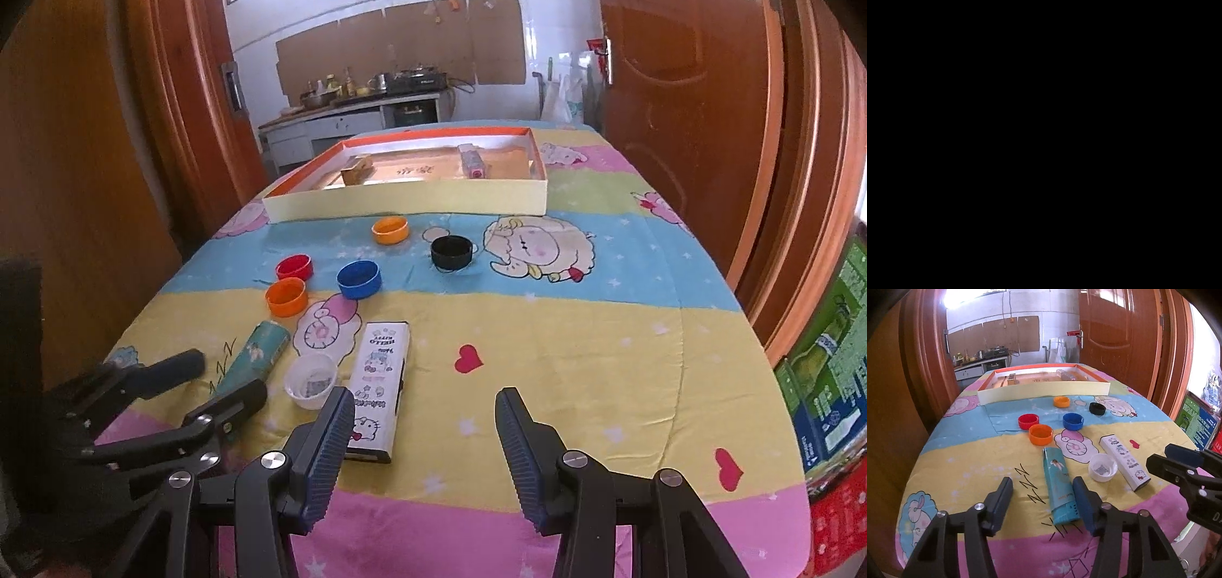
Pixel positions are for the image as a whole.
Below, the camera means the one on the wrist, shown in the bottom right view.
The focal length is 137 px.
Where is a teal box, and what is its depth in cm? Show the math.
Location: (1059, 487)
Opposite edges: (1047, 487), (1070, 481)
Span in pixels = √((1070 - 1047)² + (487 - 481)²) = 24 px
Actual span ≈ 2.1 cm
Distance = focal length · actual span / span in pixels = 137 · 2.1 / 24 = 12.0 cm
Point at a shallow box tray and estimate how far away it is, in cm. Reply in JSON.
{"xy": [1044, 391], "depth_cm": 26.6}
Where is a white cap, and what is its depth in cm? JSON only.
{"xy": [1102, 467], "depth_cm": 13.6}
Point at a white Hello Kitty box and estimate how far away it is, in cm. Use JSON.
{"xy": [1124, 459], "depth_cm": 13.1}
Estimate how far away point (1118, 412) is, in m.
0.230
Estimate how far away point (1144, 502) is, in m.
0.099
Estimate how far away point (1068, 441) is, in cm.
17.0
